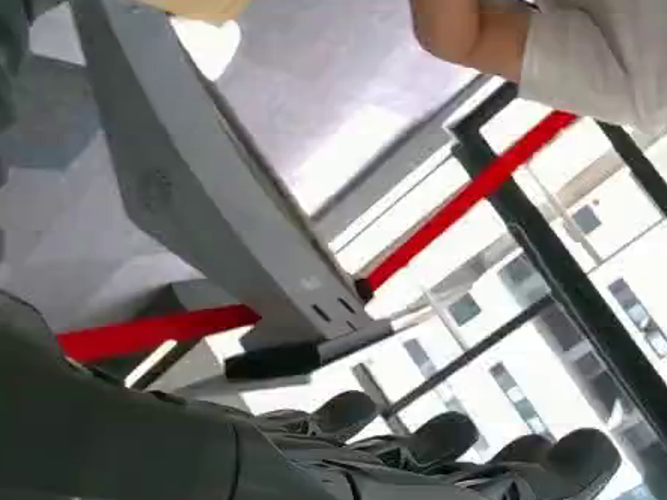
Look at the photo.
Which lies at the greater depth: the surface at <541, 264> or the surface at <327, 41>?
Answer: the surface at <541, 264>
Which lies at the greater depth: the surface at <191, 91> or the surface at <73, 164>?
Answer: the surface at <73, 164>
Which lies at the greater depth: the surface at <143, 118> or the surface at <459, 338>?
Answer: the surface at <459, 338>
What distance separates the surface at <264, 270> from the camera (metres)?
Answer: 1.29 meters
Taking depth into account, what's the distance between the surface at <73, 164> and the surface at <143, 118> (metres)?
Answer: 0.77 meters
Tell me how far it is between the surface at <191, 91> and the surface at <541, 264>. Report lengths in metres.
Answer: 2.37 meters
